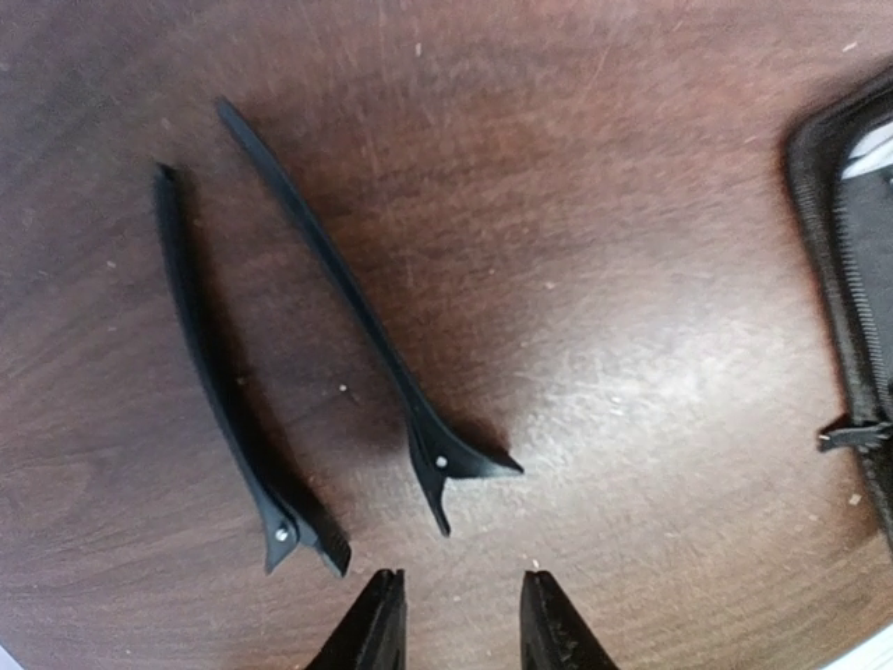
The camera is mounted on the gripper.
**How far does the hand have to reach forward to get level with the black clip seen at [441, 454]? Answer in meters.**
0.028 m

